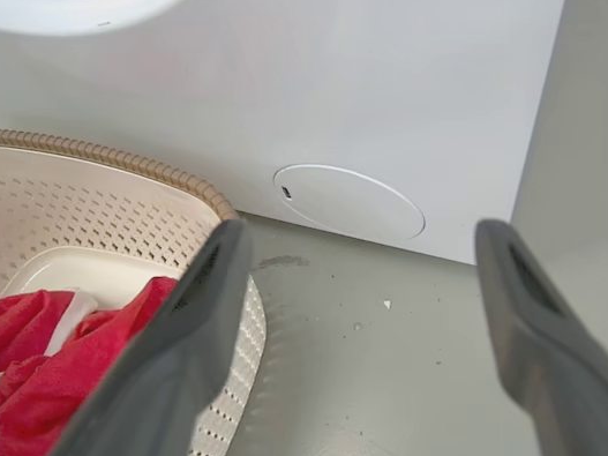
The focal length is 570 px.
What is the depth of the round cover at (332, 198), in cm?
43.2
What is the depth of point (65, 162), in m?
0.43
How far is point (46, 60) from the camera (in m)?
0.38
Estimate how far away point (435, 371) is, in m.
0.45
